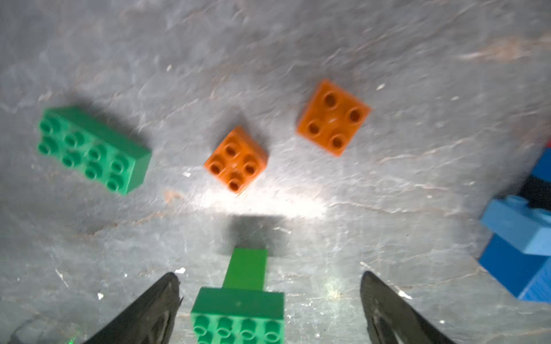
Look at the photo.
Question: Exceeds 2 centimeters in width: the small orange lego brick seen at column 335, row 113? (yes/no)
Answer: yes

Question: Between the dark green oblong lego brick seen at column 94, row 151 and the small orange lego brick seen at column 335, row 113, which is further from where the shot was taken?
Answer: the dark green oblong lego brick

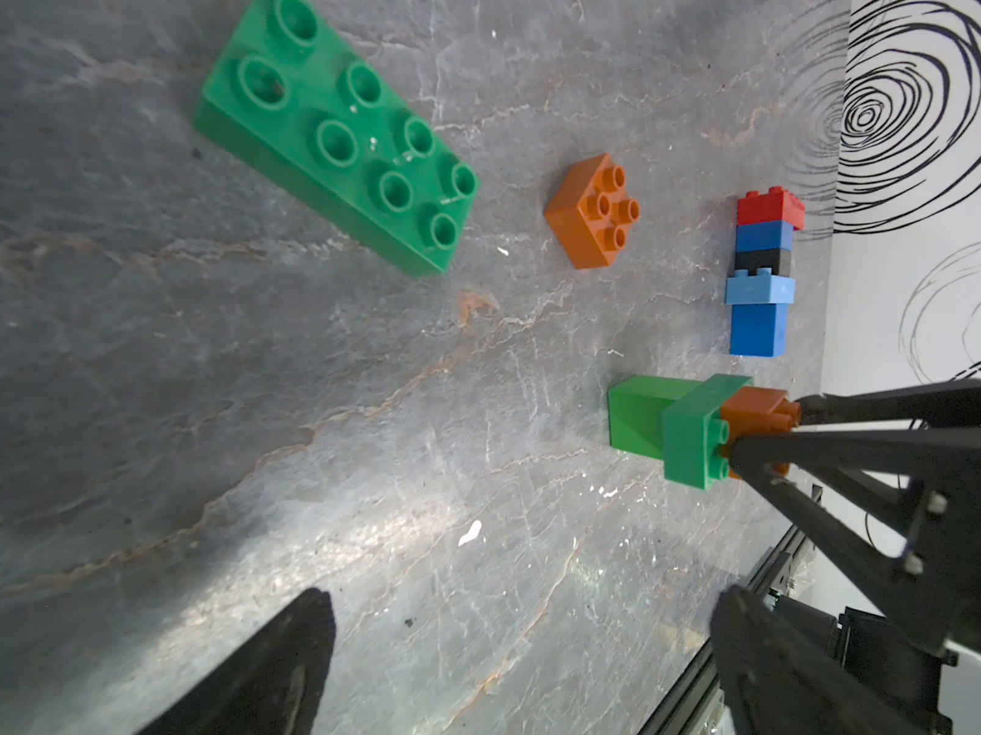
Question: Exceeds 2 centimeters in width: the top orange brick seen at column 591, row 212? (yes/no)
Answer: yes

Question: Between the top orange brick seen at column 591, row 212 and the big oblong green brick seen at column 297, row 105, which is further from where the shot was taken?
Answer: the top orange brick

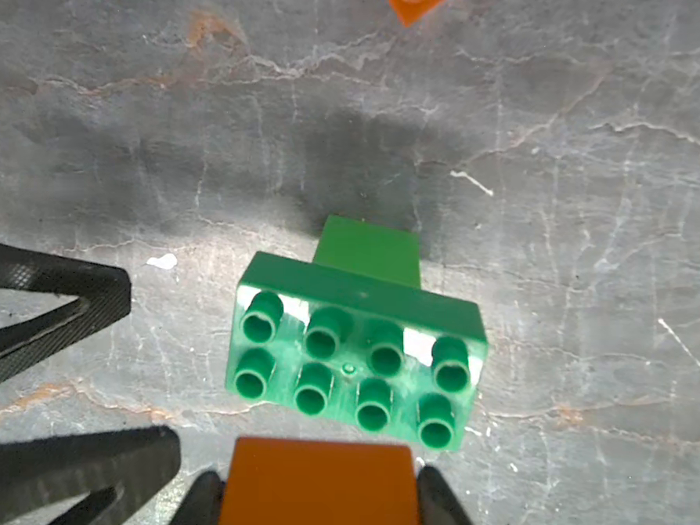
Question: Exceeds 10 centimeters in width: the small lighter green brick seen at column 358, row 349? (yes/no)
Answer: no

